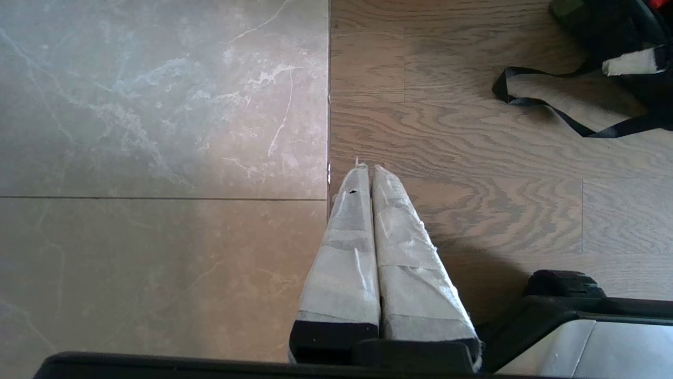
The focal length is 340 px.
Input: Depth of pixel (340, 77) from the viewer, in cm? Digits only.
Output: 59.0
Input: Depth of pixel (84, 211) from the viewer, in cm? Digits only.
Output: 60.3
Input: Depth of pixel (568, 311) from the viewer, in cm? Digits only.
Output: 34.6
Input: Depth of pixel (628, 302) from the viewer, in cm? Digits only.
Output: 37.9
